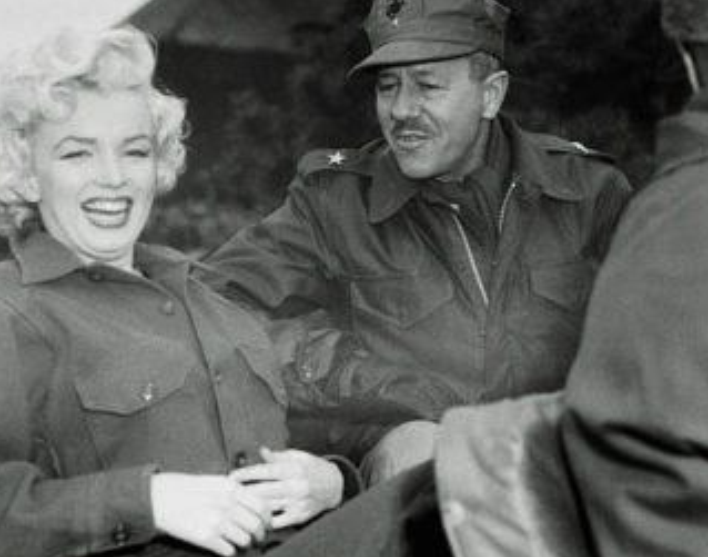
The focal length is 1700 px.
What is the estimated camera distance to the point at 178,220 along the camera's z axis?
1532cm

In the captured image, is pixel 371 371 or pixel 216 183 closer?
pixel 371 371

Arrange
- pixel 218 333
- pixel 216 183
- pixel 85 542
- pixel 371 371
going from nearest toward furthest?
pixel 85 542 → pixel 218 333 → pixel 371 371 → pixel 216 183

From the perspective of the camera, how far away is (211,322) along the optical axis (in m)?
3.49

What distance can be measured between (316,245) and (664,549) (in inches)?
114

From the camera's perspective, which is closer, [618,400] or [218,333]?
[618,400]

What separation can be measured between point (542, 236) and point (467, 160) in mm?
303

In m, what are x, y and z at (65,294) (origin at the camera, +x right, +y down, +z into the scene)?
(-0.54, 0.03, 3.27)

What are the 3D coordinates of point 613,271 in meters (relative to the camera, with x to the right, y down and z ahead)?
(0.31, -0.01, 2.01)

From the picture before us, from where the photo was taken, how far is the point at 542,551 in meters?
2.11

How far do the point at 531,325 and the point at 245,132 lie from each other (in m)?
11.4

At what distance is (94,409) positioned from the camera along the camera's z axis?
10.3ft

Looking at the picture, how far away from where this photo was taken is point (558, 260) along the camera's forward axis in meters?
4.68

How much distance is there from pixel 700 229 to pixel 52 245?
168cm

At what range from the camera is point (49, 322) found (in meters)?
3.16

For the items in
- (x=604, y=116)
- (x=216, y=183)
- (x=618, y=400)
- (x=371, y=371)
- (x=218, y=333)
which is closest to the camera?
(x=618, y=400)

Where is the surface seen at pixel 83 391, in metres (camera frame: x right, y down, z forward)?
(-0.49, 0.20, 3.13)

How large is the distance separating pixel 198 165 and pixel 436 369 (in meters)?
13.8

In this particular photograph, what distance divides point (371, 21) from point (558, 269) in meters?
0.91

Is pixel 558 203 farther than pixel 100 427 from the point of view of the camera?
Yes

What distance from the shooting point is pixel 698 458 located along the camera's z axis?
6.10ft

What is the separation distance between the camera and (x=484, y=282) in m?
4.66

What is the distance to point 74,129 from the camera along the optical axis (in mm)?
3360
